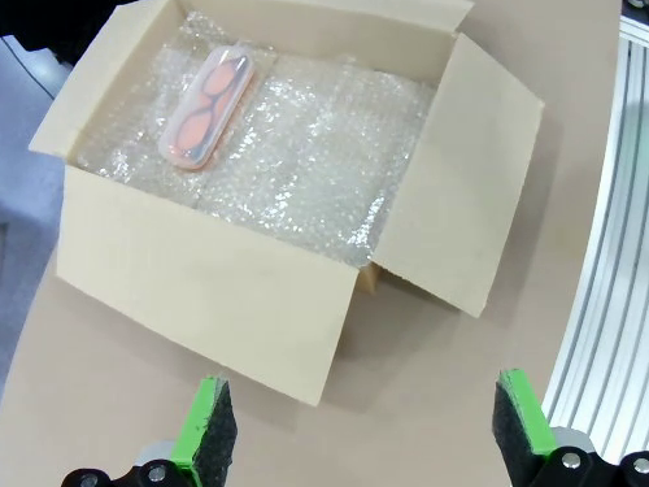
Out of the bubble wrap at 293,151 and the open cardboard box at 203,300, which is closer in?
It looks like the open cardboard box is nearer.
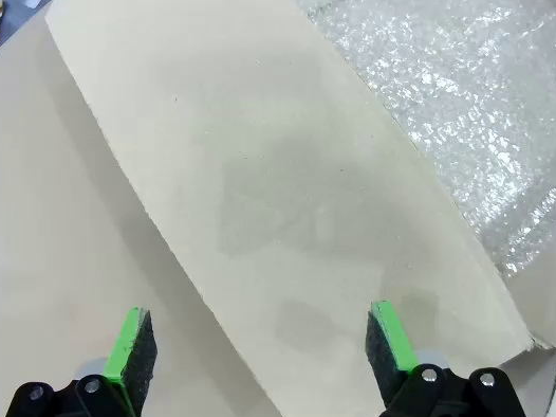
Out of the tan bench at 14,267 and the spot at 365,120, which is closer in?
It looks like the spot at 365,120 is nearer.
